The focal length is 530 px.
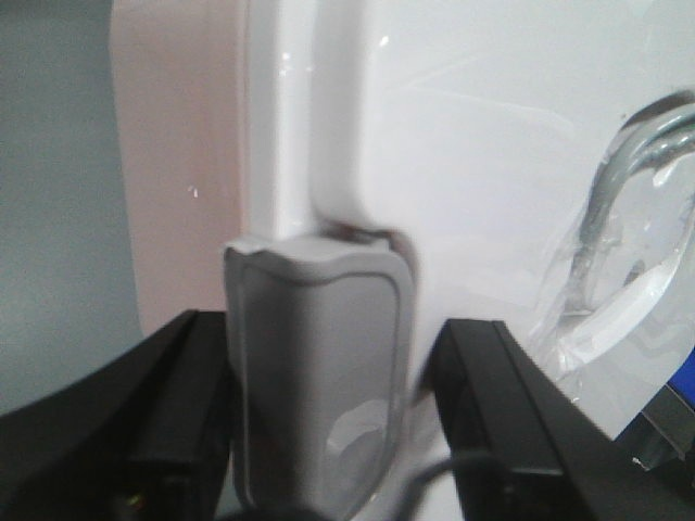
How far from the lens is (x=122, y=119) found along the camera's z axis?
13.9cm

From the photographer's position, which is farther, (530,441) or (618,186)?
(618,186)

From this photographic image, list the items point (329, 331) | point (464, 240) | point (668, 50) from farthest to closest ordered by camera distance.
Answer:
point (668, 50)
point (464, 240)
point (329, 331)

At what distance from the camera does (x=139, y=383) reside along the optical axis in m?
0.083

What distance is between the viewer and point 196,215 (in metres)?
0.119

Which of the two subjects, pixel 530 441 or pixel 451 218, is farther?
pixel 451 218

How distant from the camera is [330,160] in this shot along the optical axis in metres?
0.087

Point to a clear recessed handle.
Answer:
(624,217)

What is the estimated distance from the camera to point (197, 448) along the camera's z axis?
0.076 m

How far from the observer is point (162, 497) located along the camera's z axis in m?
0.074

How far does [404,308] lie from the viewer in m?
0.099

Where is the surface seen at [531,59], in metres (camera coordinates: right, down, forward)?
(0.040, -0.036, 0.110)

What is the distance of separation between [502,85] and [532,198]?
0.115 ft

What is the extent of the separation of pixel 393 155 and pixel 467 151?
0.074 ft

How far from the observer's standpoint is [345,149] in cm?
8.5

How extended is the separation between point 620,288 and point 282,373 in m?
0.153

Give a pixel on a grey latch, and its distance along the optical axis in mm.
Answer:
(316, 370), 90 mm

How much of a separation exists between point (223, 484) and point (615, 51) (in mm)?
130

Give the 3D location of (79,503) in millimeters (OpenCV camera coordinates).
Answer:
(-31, 33, 66)
